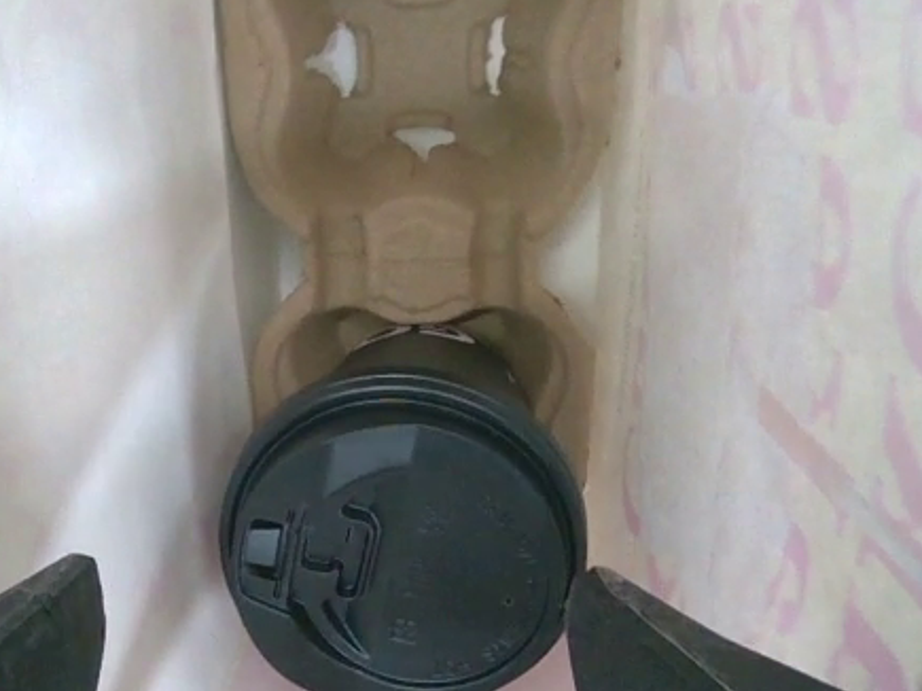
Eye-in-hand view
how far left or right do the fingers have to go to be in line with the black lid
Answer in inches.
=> Maybe 0.6 inches to the right.
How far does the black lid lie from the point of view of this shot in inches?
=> That's 7.8 inches.
